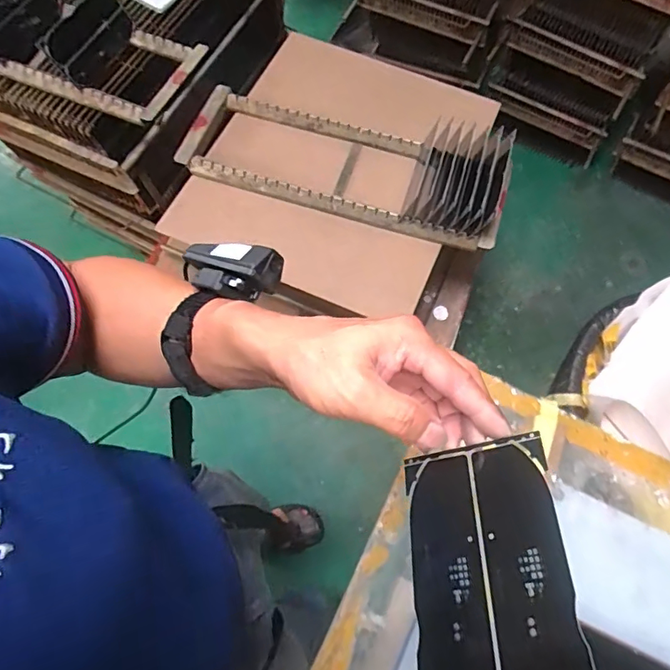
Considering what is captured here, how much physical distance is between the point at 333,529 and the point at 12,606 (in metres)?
1.19

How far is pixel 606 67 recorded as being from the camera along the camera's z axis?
4.069 feet

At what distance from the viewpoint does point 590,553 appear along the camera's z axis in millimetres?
511

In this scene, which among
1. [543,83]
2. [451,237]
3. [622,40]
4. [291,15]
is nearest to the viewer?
[451,237]

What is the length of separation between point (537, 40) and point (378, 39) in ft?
1.77

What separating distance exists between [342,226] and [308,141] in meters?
0.19

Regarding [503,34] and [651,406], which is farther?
[503,34]

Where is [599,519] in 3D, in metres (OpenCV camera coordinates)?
(0.296, 0.203, 0.520)

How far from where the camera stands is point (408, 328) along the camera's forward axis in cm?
27.0

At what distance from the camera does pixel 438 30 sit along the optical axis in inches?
53.63

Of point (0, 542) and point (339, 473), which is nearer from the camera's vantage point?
point (0, 542)

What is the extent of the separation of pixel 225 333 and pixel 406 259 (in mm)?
503

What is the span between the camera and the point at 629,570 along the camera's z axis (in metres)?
0.50

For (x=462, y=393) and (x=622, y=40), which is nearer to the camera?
(x=462, y=393)

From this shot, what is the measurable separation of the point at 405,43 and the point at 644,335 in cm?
122.1

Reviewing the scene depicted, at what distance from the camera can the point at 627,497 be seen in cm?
52.1

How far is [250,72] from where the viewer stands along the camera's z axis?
1006 mm

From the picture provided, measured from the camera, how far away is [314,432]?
145.3 cm

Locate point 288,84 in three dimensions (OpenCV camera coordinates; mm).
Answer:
(-88, -500, 929)

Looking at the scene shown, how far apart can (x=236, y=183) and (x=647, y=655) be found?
2.678ft

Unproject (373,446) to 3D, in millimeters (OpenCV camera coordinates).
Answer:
(123, 314, 1411)

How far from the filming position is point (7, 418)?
24.9 centimetres

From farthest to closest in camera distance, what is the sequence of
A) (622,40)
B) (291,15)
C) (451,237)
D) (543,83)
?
1. (291,15)
2. (543,83)
3. (622,40)
4. (451,237)
